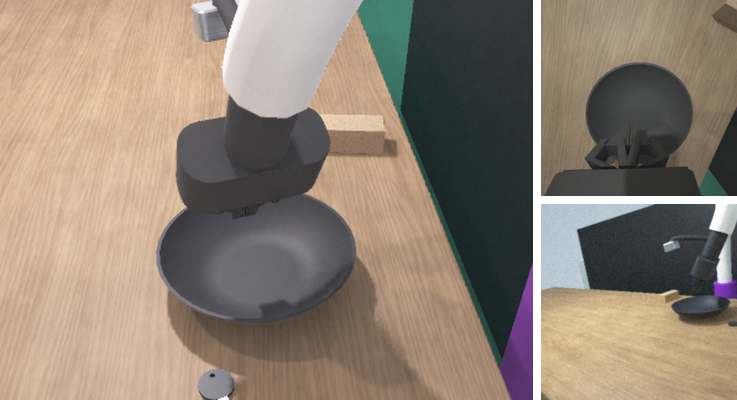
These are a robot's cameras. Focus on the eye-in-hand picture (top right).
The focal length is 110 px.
Distance of the bowl @ x=641, y=103 from the lens? Tell me briefly. The bowl @ x=641, y=103 sits 20.0 cm from the camera.
Looking at this photo, is the spot at pixel x=580, y=153 or the spot at pixel x=653, y=88 farther from where the picture was taken? Use a full sentence. Between the spot at pixel x=580, y=153 and the spot at pixel x=653, y=88, the one lying at greater depth is the spot at pixel x=580, y=153.
How far into the scene is the spot at pixel x=547, y=82, counting from the camera? Use a full sentence. From the viewpoint of this photo, the spot at pixel x=547, y=82 is 20.0 cm away.
Using depth, how far is the bowl @ x=641, y=103 from the spot at pixel x=653, y=88? Use a full sentence. The actual distance between the bowl @ x=641, y=103 and the spot at pixel x=653, y=88 is close to 3.4 cm.
depth from camera for the spot at pixel x=612, y=66
Use a full sentence. The spot at pixel x=612, y=66 appears at a camera distance of 19.2 cm.
What depth would a depth sensor at the camera report for the spot at pixel x=735, y=14? Tell me briefly. The spot at pixel x=735, y=14 sits 15.1 cm from the camera.
Which is the more distant of the spot at pixel x=617, y=8 and the spot at pixel x=562, y=127? Use a full sentence. Between the spot at pixel x=562, y=127 and the spot at pixel x=617, y=8, the one that lies farther from the camera is the spot at pixel x=562, y=127.
